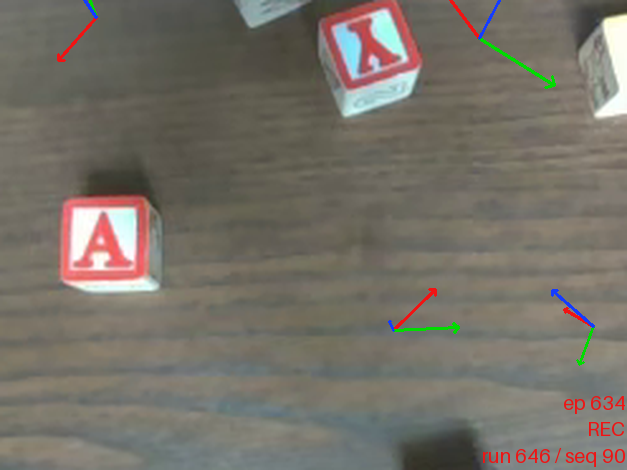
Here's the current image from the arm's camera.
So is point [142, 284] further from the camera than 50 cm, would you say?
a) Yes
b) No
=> b
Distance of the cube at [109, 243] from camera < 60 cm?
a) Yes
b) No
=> a
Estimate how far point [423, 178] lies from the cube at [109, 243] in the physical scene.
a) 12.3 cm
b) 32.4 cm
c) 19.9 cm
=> a
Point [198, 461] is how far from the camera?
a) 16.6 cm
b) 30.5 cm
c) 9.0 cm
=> b
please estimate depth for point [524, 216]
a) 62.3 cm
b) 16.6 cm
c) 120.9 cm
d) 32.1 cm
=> d
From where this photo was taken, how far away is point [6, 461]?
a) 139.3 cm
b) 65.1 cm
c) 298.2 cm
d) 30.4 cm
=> d
